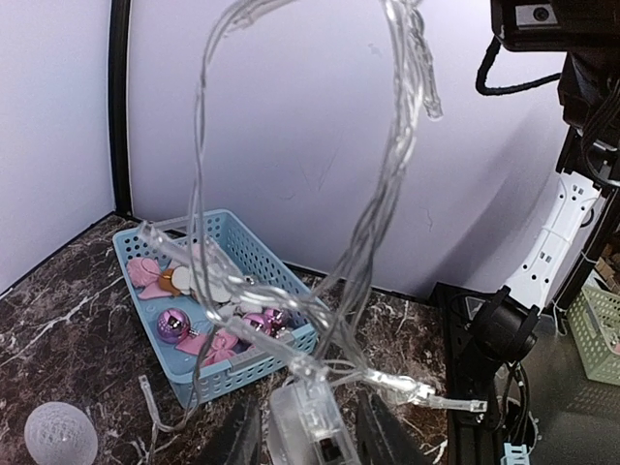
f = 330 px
Input: What forward advance puts the fingertips level with the blue basket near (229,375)? Answer in inches. A rough figure will do. Leave out the unit.
Output: 7
Input: How far ahead of your fingertips is the white ball near (59,433), counting only the way the gripper faces? Answer in inches. A rough figure will do. Leave out the unit.
Output: 3
Input: I need to line up with the white ball near (59,433). How far sideways? Answer in inches. A rough figure will do.
Output: 11 to the left
